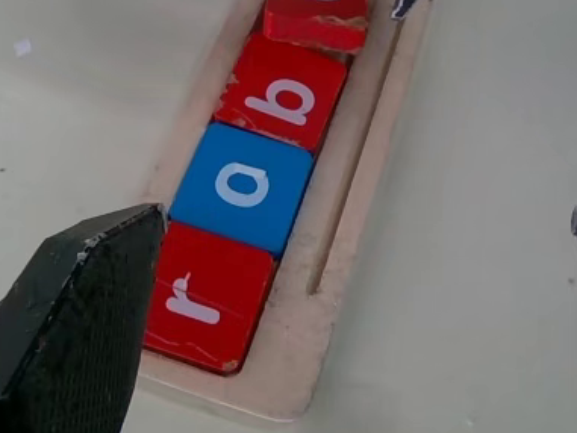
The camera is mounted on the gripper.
**distance from camera to the spot at pixel column 424, row 274?**
approx. 0.16 meters

**What is the distance between the camera and the wooden tray at pixel column 358, row 197?**
approx. 0.17 meters

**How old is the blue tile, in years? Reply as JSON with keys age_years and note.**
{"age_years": null, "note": "can't tell the tile's age from a photo"}

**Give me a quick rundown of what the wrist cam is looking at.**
A pale wooden tray holds a line of letter tiles, mostly red with one blue, each with a white lowercase letter. The tray has a groove along one side and sits on a plain light grey surface. A dark gripper finger pokes in from the lower left.

**How far does the spot at pixel column 417, row 146 sit from the wooden tray at pixel column 358, row 197?**
approx. 0.03 meters

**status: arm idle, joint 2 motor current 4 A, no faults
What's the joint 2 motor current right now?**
Joint 2 motor current is 4 A.

**Which is further off, the spot at pixel column 206, row 311 or the spot at pixel column 153, row 143?**
the spot at pixel column 153, row 143

